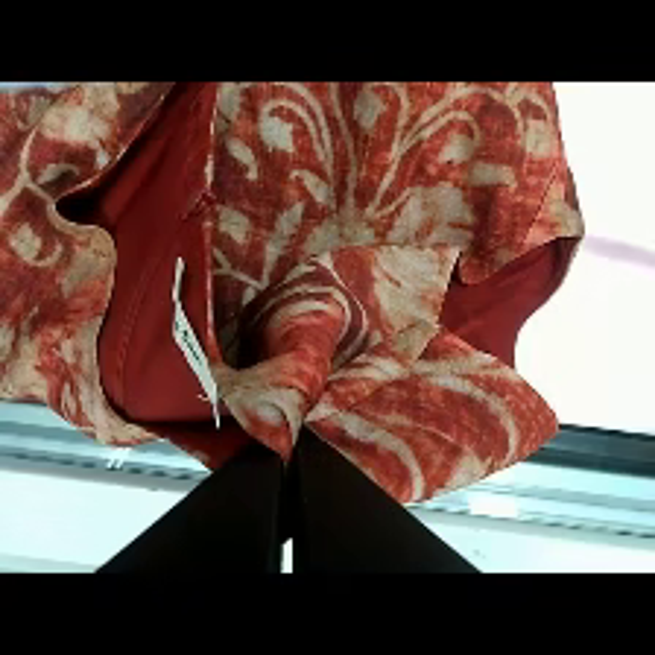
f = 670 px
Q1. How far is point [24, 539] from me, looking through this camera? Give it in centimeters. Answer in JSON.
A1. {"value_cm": 43.7}

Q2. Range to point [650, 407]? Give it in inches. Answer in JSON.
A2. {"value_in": 15.1}

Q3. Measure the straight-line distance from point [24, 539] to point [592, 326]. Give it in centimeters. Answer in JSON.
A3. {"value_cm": 37.1}

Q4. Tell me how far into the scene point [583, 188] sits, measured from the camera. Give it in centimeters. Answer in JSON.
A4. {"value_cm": 34.7}

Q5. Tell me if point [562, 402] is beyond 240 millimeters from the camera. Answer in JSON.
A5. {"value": true}

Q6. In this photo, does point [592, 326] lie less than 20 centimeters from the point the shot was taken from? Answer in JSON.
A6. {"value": false}

